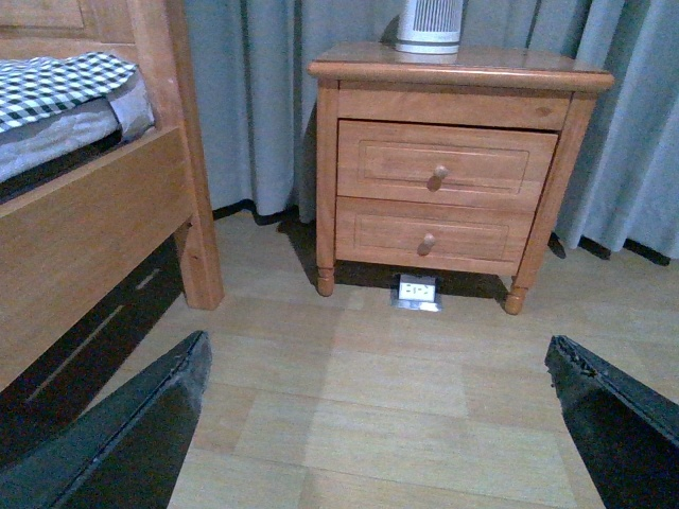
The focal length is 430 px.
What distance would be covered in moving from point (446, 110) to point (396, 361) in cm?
45.2

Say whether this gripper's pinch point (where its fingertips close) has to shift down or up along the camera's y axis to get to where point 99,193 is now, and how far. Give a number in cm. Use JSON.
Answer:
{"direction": "up", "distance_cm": 10.3}

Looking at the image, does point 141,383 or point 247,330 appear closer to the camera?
point 141,383

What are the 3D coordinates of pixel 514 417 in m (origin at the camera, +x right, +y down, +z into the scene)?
(0.286, 0.256, 0.688)

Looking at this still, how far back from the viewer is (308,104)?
0.986 meters

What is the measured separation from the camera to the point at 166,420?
80 mm

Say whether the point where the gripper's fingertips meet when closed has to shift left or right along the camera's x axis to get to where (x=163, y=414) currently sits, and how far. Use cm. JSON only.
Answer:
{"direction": "left", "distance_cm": 4.2}

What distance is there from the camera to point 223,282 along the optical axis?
3.269 feet

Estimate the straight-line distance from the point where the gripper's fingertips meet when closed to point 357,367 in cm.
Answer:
69.7

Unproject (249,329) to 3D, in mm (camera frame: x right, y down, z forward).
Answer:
(-181, 139, 857)

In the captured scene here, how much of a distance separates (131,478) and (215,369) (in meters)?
0.735

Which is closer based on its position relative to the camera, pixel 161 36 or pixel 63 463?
pixel 63 463

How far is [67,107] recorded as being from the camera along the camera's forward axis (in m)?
0.491

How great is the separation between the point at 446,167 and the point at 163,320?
2.089ft

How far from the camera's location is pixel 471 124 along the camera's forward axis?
71.7cm

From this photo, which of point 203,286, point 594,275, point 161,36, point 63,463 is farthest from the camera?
point 594,275

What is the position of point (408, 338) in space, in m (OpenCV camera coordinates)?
(0.139, 0.156, 0.846)

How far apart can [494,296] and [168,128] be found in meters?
0.754

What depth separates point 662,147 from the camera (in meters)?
0.928

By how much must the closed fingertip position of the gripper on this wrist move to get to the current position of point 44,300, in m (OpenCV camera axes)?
(-0.326, 0.022, 0.350)

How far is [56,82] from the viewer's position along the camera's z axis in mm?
522

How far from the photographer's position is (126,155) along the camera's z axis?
55.6 cm

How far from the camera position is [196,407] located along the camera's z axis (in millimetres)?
94

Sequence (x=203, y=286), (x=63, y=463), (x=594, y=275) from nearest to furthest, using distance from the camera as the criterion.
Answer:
(x=63, y=463) < (x=203, y=286) < (x=594, y=275)

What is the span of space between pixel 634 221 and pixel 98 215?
118.8 centimetres

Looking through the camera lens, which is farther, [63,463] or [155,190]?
[155,190]

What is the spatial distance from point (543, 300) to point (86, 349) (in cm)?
96.0
